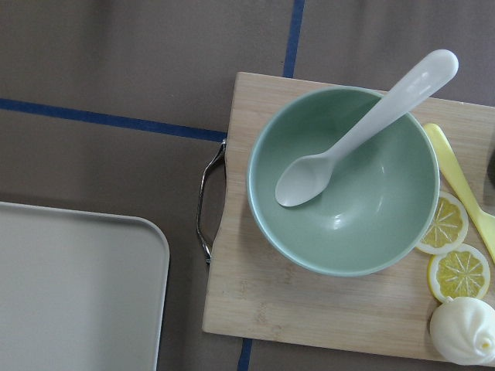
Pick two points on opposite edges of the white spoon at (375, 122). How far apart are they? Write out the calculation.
Physical size ≈ 16.0 cm
Edge pixels: (277, 201), (456, 58)
Size in pixels = √((456 − 277)² + (201 − 58)²) = 229 px
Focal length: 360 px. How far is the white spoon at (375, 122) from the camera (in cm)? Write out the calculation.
Depth = focal length × physical size ÷ size in pixels = 360 × 16.0 ÷ 229 = 25.2 cm
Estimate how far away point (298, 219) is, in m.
0.297
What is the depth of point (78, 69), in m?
0.335
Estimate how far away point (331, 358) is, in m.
0.333
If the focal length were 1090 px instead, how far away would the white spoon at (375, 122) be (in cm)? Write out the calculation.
Depth = focal length × physical size ÷ size in pixels = 1090 × 16.0 ÷ 229 = 76.2 cm
